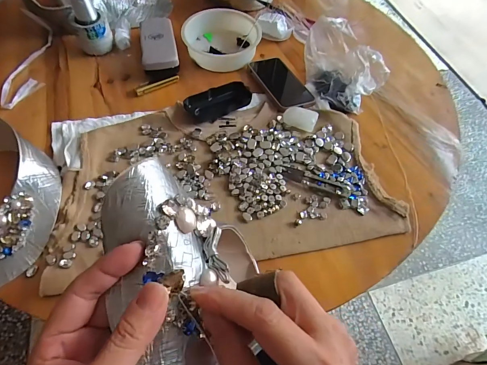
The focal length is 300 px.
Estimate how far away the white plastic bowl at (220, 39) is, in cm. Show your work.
Edges: (181, 37), (262, 37)
Real span across the line of sight ≈ 15.8 cm
Span in the image = 262 - 181 = 81 px
Distance = focal length * real span / span in the image = 300 * 15.8 / 81 = 58.5 cm
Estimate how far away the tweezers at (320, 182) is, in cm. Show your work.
Edges: (284, 171), (349, 195)
Real span across the line of sight ≈ 10.1 cm
Span in the image = sqrt((349 - 284)^2 + (195 - 171)^2) = 69 px
Distance = focal length * real span / span in the image = 300 * 10.1 / 69 = 43.9 cm
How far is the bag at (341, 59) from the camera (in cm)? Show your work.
Edges: (311, 26), (375, 90)
Real span across the line of sight ≈ 15.4 cm
Span in the image = sqrt((375 - 311)^2 + (90 - 26)^2) = 91 px
Distance = focal length * real span / span in the image = 300 * 15.4 / 91 = 50.8 cm
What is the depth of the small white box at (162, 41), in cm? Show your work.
Edges: (159, 17), (159, 70)
Real span across the line of sight ≈ 10.1 cm
Span in the image = 70 - 17 = 53 px
Distance = focal length * real span / span in the image = 300 * 10.1 / 53 = 57.2 cm
